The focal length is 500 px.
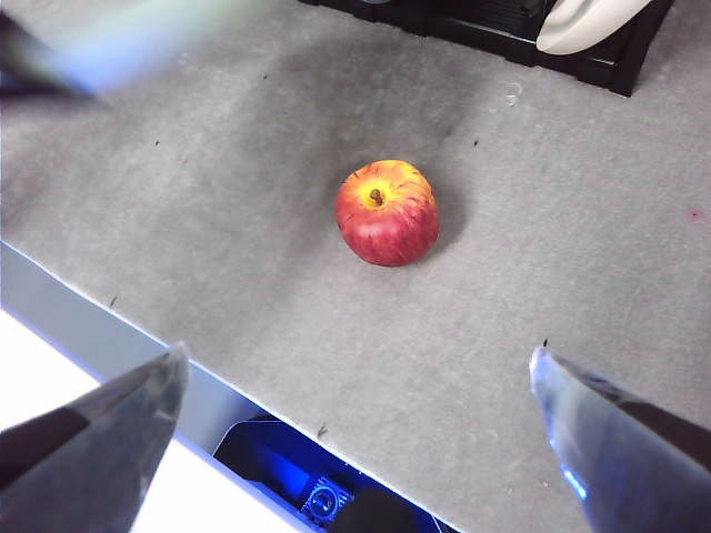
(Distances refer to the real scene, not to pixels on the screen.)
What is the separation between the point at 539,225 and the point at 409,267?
0.098 m

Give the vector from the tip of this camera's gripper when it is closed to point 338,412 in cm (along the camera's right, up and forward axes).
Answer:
(-1.8, -7.7, 21.5)

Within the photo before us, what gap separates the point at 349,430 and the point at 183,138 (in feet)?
1.027

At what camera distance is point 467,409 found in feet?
1.079

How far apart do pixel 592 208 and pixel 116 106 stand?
46.1cm

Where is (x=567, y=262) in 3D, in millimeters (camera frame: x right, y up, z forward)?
(140, 2, 347)

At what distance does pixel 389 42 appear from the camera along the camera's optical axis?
0.457 metres

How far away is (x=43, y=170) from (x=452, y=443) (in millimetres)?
471

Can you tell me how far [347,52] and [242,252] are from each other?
0.691 ft

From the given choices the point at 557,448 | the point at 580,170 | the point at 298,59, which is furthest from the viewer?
the point at 298,59

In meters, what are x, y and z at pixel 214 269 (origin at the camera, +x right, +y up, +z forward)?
(-0.124, -0.004, 0.415)

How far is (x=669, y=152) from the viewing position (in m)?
0.357

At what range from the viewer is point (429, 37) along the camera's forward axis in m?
0.448

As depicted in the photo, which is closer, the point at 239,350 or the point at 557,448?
the point at 557,448

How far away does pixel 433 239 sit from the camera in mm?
347

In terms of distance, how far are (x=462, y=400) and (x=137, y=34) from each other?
0.509 m

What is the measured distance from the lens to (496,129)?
1.307ft

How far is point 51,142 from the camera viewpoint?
1.702 feet

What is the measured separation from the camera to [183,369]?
0.125 meters

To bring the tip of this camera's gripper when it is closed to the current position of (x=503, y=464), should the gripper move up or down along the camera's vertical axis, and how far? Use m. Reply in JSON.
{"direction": "down", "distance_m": 0.098}

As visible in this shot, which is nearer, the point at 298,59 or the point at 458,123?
the point at 458,123

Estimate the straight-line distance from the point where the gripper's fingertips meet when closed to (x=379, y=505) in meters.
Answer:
0.208

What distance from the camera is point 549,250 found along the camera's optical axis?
0.353 meters

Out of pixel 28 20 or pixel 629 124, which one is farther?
pixel 28 20

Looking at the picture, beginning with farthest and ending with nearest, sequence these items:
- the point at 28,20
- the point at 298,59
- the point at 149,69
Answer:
the point at 28,20, the point at 149,69, the point at 298,59

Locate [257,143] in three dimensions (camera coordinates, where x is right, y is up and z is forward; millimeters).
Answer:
(-97, 109, 452)

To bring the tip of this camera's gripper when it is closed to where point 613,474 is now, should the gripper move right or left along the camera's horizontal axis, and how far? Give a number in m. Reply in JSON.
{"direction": "right", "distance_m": 0.049}
